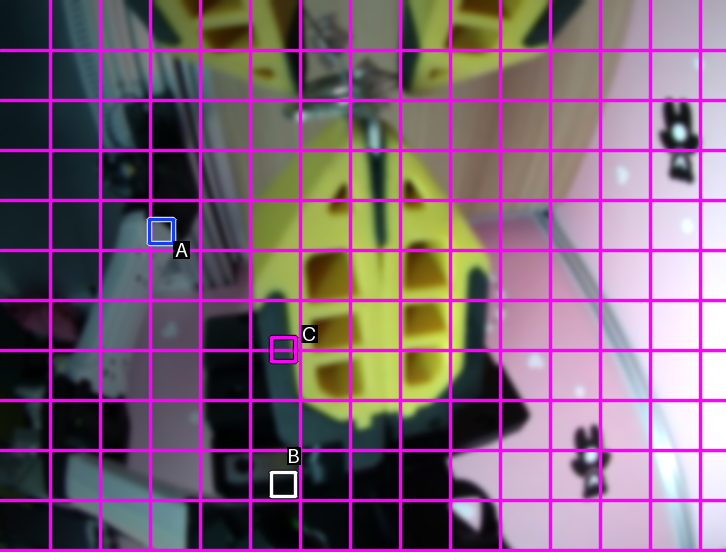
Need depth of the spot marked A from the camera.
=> 37.7 centimetres
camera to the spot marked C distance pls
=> 7.6 centimetres
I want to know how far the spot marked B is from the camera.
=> 10.3 centimetres
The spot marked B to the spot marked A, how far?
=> 35.0 centimetres
